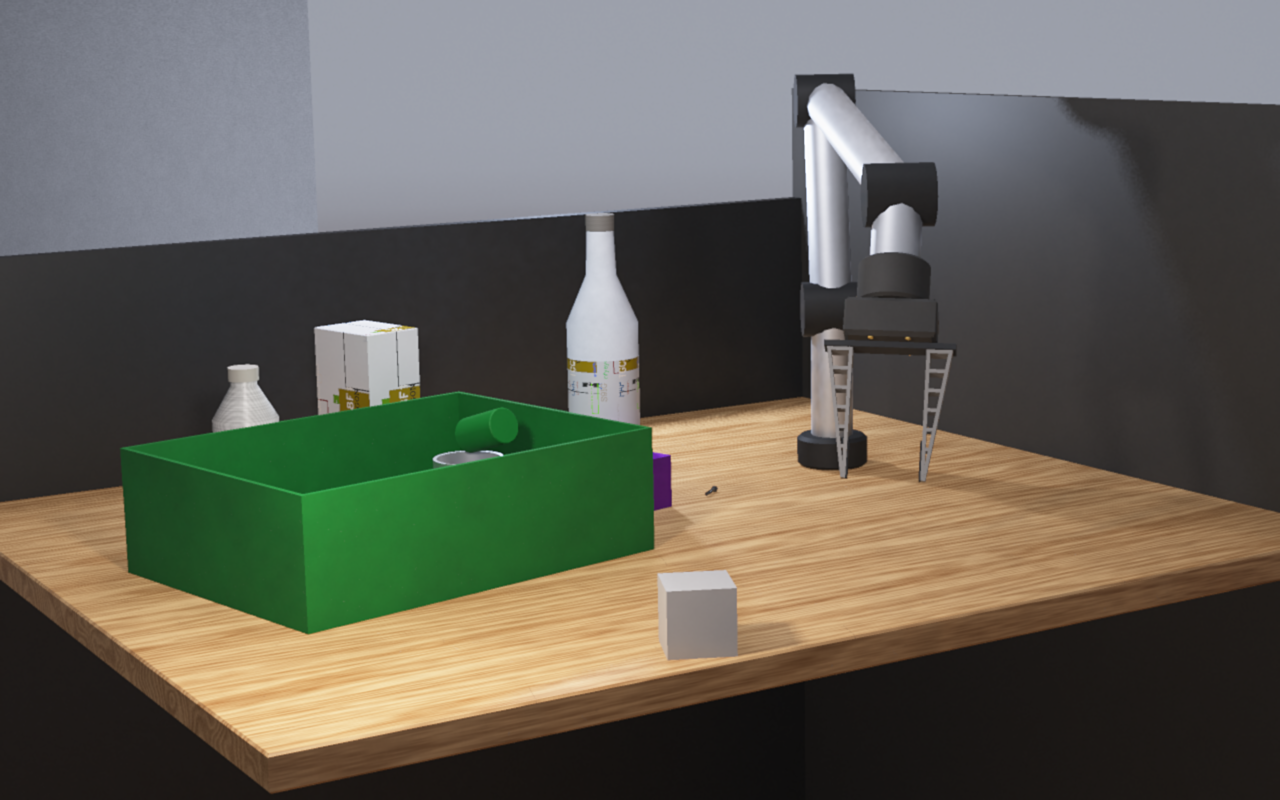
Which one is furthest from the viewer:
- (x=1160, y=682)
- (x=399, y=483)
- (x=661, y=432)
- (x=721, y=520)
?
(x=661, y=432)

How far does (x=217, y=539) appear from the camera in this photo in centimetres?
192.8

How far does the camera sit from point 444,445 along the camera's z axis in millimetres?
2291

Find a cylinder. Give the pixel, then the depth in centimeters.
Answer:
(486,430), 212.2 centimeters

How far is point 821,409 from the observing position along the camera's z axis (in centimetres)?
244.9

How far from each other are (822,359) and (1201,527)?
0.485m

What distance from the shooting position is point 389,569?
189.0 cm

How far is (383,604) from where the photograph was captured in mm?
1890

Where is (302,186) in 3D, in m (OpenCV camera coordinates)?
(-1.147, -0.726, 7.408)

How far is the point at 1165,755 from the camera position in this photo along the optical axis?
7.815ft

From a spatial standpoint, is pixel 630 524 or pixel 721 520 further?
pixel 721 520

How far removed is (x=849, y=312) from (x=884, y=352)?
5.3 centimetres

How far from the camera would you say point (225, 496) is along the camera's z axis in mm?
1908

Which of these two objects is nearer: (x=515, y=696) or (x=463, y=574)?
(x=515, y=696)

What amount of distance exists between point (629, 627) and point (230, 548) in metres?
0.363

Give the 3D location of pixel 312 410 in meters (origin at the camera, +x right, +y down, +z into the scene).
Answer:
(-0.382, 0.012, 2.543)

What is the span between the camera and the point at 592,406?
2301 mm

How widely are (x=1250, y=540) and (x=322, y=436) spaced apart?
0.914 meters
